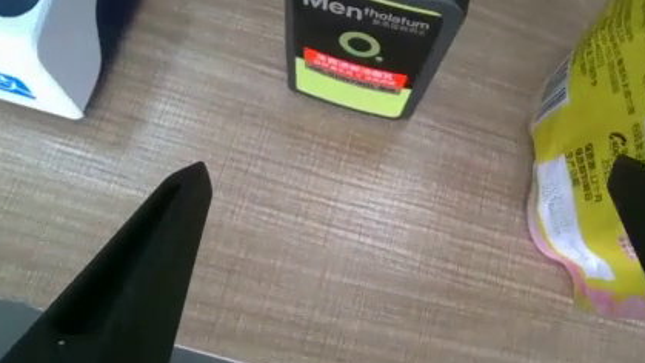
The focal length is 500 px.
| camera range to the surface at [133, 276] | 3.5 in |
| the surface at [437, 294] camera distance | 9.1 in |
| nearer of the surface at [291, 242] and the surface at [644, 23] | the surface at [644, 23] |
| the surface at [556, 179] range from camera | 8.6 in |
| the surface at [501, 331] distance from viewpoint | 9.0 in |
